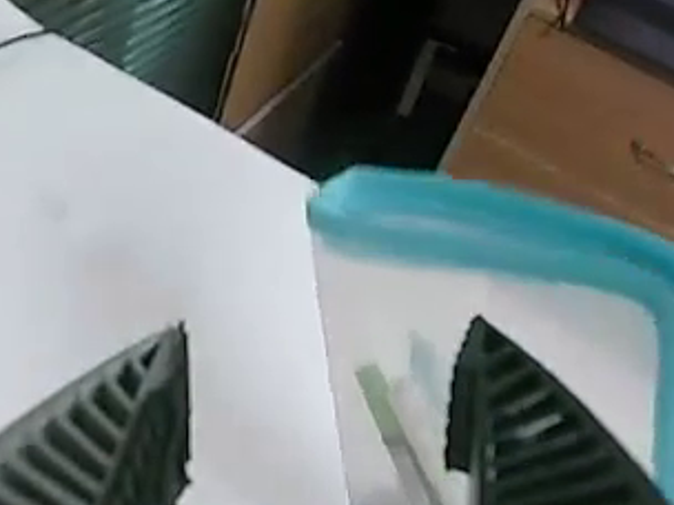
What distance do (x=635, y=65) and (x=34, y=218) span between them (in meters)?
1.074

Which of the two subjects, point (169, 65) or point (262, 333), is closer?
point (262, 333)

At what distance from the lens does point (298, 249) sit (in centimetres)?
60.5

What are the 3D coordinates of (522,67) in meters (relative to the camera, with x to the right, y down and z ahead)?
(0.276, -0.277, 1.509)

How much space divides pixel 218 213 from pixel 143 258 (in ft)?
0.213

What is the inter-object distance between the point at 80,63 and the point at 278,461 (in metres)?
0.342

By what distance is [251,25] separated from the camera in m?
1.433

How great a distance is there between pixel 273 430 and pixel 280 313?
0.261ft

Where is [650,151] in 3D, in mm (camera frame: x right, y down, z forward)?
(450, -148, 1490)

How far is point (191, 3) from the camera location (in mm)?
1258

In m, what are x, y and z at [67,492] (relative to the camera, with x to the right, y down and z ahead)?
(-0.027, 0.024, 0.101)

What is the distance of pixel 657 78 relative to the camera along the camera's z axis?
142.3 cm

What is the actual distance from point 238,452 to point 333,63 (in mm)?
1469

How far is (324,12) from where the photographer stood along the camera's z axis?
1.677 meters

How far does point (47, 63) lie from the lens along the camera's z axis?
26.60 inches

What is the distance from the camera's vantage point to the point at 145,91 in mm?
679

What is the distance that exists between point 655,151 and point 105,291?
1.125m

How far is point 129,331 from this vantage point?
52.0cm

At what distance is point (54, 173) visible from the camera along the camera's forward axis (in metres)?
0.596
